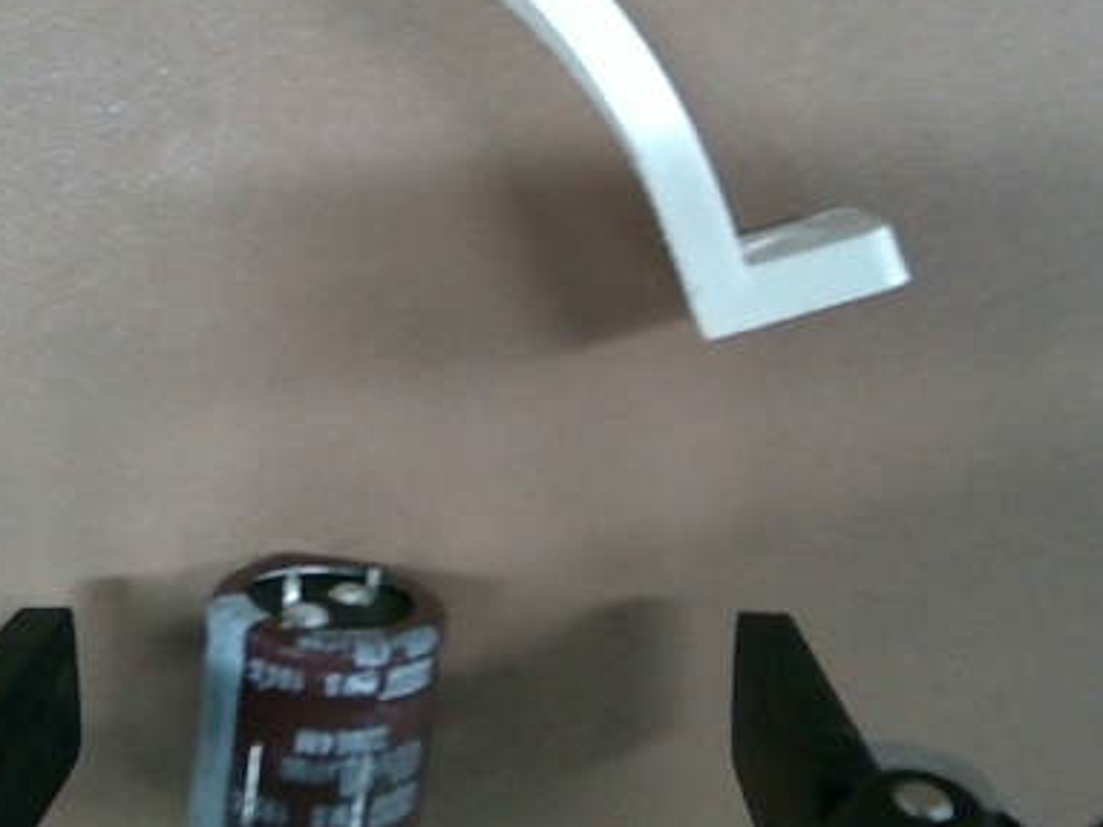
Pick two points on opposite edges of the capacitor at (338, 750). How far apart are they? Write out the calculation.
Physical size ≈ 2.8 cm
Opposite edges: (197, 737), (424, 758)
Size in pixels = √((424 − 197)² + (758 − 737)²) = 228 px
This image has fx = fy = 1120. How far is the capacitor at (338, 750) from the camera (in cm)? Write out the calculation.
Distance from the camera = focal length × physical size / size in pixels = 1120 × 2.8 / 228 = 13.8 cm
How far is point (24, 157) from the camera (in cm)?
15.3
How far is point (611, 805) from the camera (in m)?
0.161
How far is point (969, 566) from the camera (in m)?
0.160
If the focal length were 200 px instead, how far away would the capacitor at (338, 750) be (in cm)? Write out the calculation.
Distance from the camera = focal length × physical size / size in pixels = 200 × 2.8 / 228 = 2.5 cm
